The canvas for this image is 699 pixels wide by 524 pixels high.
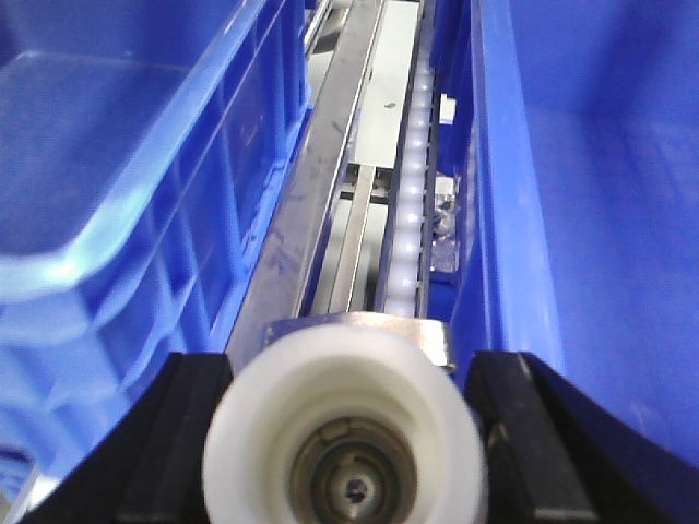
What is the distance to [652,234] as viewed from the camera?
427 mm

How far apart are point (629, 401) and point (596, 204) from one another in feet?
0.575

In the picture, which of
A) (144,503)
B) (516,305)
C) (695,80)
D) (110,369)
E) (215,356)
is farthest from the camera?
(695,80)

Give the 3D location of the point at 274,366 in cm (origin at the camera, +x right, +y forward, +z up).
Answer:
(-1.2, 9.0, -2.0)

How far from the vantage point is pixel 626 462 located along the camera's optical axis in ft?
0.230

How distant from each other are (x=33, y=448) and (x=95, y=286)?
149 millimetres

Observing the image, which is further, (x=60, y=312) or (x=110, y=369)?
(x=110, y=369)

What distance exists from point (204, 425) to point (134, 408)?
0.48 inches

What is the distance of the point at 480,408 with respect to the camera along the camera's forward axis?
0.317 feet

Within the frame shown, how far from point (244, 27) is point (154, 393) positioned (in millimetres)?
255

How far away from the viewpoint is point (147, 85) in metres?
0.532

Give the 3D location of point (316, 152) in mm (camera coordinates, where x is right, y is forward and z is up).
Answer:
(-28, 471, 81)

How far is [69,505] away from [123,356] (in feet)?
0.480

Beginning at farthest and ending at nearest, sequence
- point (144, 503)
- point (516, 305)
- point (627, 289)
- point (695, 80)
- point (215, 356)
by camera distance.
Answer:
point (695, 80)
point (627, 289)
point (516, 305)
point (215, 356)
point (144, 503)

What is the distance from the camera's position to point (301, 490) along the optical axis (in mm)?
91

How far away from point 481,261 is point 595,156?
0.344m

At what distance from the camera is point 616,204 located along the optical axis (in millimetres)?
444

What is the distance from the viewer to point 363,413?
0.096m

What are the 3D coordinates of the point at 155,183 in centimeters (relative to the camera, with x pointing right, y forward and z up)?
(-6.7, 18.8, 2.1)

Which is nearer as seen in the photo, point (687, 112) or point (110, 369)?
point (110, 369)

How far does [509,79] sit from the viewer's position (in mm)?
253

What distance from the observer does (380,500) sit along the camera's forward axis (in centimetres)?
9.1

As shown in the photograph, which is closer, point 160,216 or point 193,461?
point 193,461
